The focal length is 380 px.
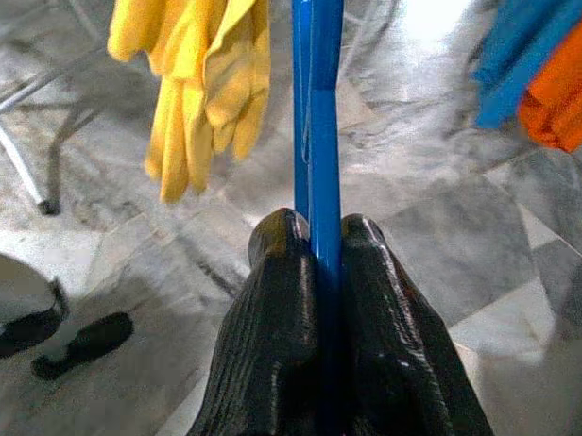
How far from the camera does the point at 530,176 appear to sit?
3.329 ft

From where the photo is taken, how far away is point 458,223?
0.936m

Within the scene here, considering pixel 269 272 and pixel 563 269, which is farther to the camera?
pixel 563 269

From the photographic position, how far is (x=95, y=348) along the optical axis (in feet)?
2.311

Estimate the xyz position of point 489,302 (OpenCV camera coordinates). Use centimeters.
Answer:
(44.1, 18.8, 85.2)

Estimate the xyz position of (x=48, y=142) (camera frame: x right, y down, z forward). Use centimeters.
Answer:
(-60.8, -18.8, 94.8)

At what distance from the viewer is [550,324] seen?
839mm

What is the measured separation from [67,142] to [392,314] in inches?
42.54

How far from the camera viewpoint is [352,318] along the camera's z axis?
65mm

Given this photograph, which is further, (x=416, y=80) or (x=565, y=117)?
(x=416, y=80)

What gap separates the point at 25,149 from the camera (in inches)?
36.75

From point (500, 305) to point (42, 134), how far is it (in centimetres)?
117.1

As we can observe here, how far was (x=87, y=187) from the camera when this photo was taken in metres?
0.899

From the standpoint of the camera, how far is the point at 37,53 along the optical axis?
1079 millimetres

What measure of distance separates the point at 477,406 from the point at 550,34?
0.902 m

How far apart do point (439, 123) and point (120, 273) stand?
0.909 meters
